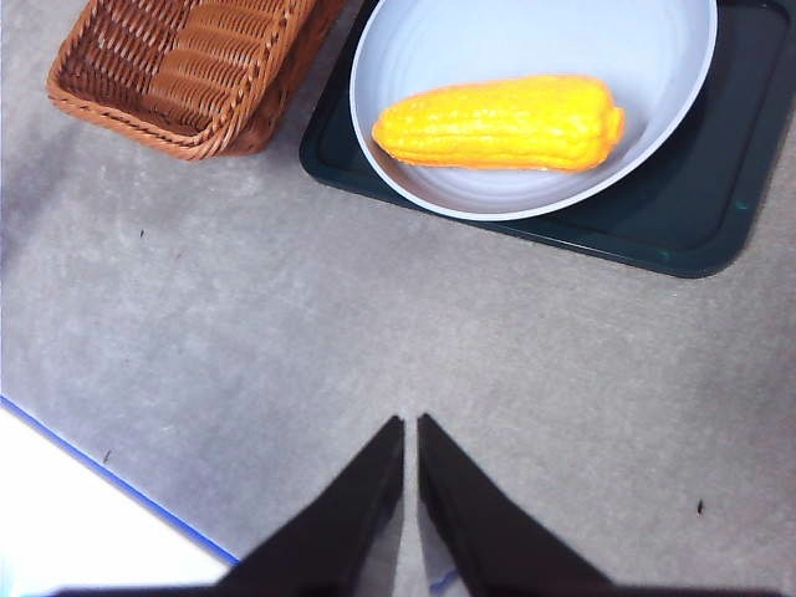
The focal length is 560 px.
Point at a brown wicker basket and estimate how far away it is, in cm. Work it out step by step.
Location: (188, 75)
Edges: (46, 80), (301, 80)
Apparent size = 301 - 46 = 255 px
Actual size ≈ 18.6 cm
Distance = focal length · actual size / apparent size = 560 · 18.6 / 255 = 40.8 cm
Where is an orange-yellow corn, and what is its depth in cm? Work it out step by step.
Location: (498, 122)
Edges: (376, 123), (623, 123)
Apparent size = 623 - 376 = 247 px
Actual size ≈ 13.3 cm
Distance = focal length · actual size / apparent size = 560 · 13.3 / 247 = 30.2 cm
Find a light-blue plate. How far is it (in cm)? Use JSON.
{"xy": [411, 51], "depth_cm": 36.0}
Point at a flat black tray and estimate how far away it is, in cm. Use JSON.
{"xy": [697, 187], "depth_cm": 28.1}
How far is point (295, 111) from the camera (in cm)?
39.7
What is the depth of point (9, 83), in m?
0.545
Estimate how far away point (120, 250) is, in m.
0.424
